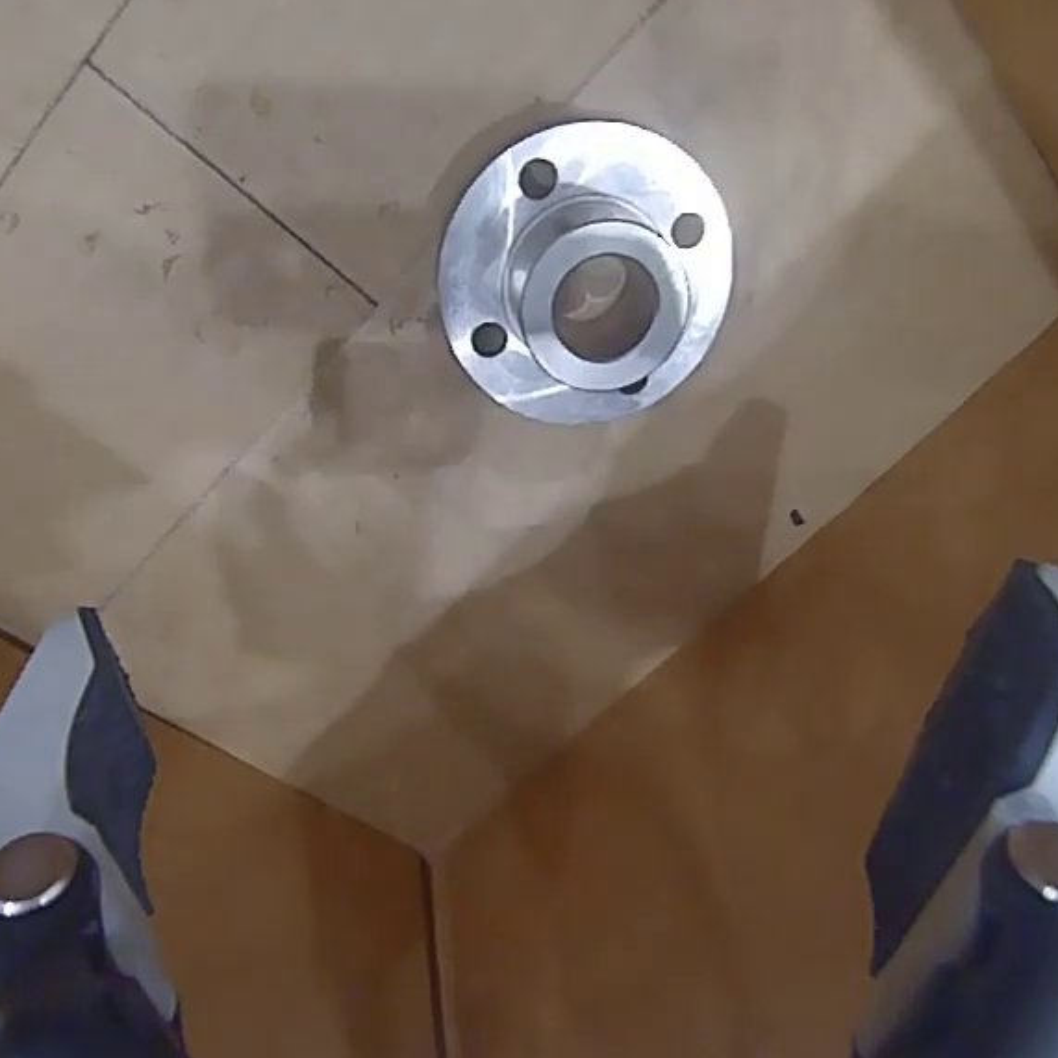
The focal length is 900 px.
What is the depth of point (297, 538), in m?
0.195
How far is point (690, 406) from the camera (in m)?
0.192
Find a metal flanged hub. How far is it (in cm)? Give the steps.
Pixel: (590, 249)
Endpoints: (586, 121), (586, 421)
Span in pixels = 421 - 121 = 300 px
Real span ~ 5.4 cm
Distance = focal length * real span / span in pixels = 900 * 5.4 / 300 = 16.2 cm
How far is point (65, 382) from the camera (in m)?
0.169
